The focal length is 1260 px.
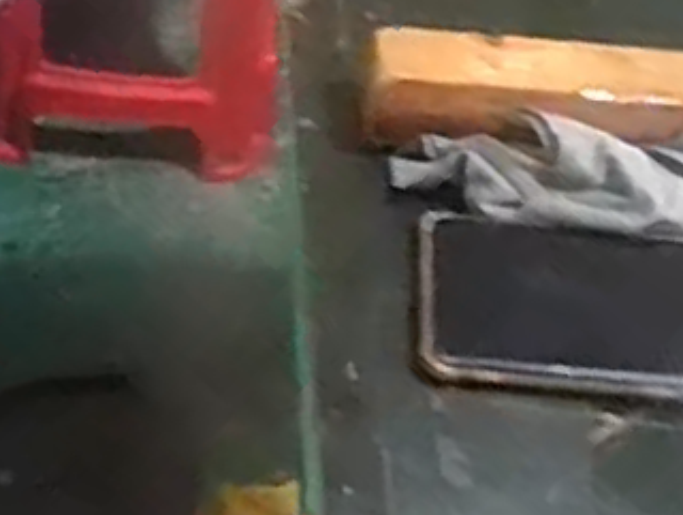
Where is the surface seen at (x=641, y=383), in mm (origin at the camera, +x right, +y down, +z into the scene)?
(115, 48, 491)

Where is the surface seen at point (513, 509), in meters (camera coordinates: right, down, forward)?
(0.062, 0.091, 0.466)

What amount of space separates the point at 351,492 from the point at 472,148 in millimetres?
153

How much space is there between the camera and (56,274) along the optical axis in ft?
4.488

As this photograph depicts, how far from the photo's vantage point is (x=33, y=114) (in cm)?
145.6

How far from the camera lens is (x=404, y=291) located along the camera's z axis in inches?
19.95

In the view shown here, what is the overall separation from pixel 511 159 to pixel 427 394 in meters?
0.107

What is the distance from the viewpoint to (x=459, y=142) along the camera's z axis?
1.725 ft

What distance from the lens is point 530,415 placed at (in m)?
0.487

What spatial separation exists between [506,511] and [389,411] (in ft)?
0.183

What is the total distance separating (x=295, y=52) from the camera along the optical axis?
0.578 meters

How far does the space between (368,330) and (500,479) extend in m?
0.076

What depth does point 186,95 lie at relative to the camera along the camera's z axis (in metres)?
1.444

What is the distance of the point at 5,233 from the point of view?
138.1cm

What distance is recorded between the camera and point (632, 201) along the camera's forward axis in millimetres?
524

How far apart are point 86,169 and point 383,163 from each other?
0.990 meters

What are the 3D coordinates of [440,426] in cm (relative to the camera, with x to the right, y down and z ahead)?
(3.7, 6.3, 47.8)

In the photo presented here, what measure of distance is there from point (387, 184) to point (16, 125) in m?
1.014
